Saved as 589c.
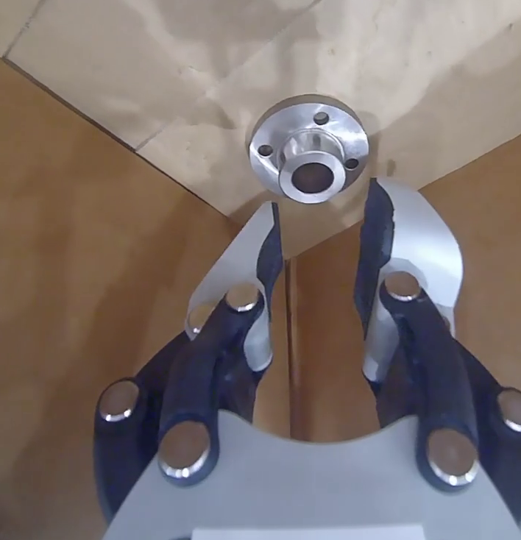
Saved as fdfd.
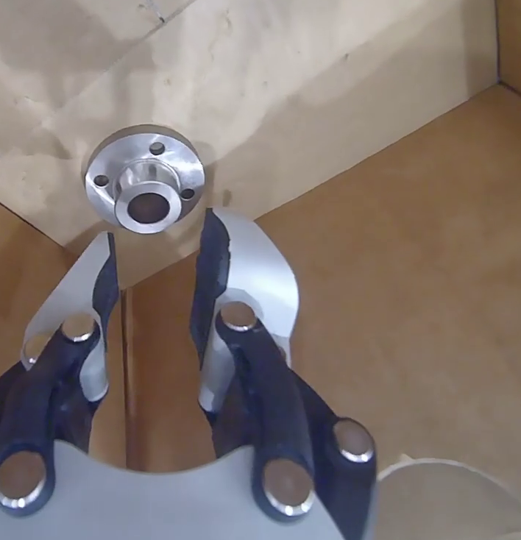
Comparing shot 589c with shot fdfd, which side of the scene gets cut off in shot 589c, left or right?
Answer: right
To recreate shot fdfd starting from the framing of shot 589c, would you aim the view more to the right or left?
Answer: right
